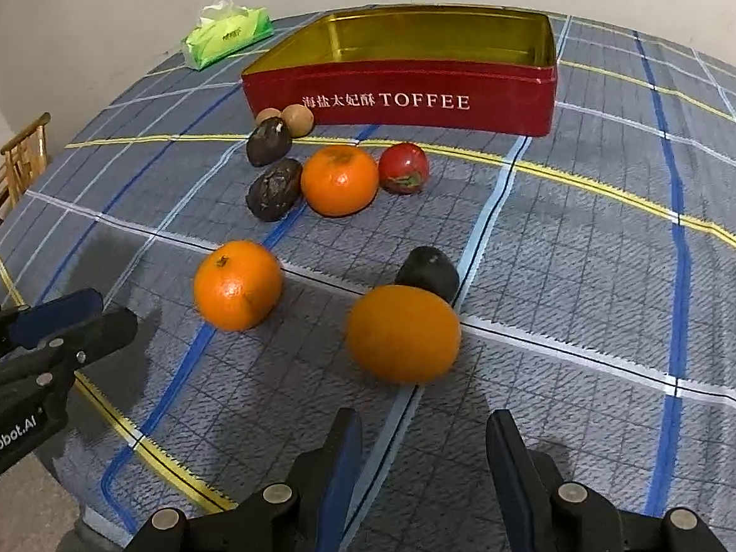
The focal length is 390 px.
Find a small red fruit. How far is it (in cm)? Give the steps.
Pixel: (402, 162)
Edge pixels: (379, 170), (428, 166)
Span in pixels = sqrt((428 - 379)^2 + (170 - 166)^2) = 49 px
Physical span: about 2.6 cm
Depth = focal length * physical span / span in pixels = 390 * 2.6 / 49 = 20.7 cm
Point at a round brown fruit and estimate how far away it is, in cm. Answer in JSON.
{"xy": [297, 117], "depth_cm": 23.4}
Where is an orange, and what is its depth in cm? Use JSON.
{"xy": [238, 284], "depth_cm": 14.8}
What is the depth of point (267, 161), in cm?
23.3
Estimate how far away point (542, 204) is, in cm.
19.5
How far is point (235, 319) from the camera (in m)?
0.151
